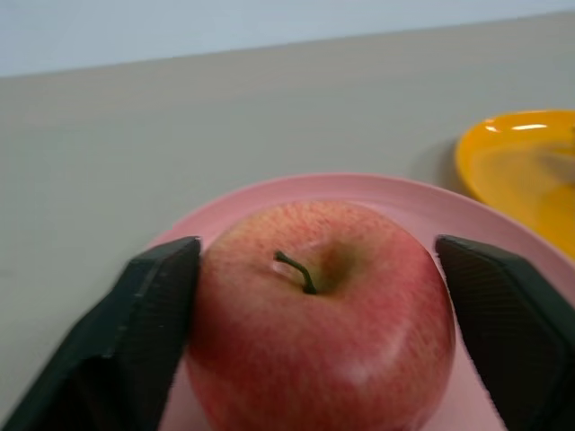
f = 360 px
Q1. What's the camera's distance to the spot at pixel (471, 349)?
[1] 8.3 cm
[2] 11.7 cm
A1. [1]

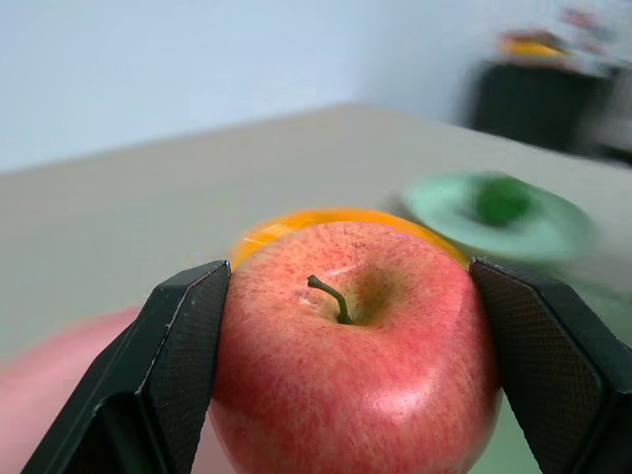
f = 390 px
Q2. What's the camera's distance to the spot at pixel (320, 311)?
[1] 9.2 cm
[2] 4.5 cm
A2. [1]

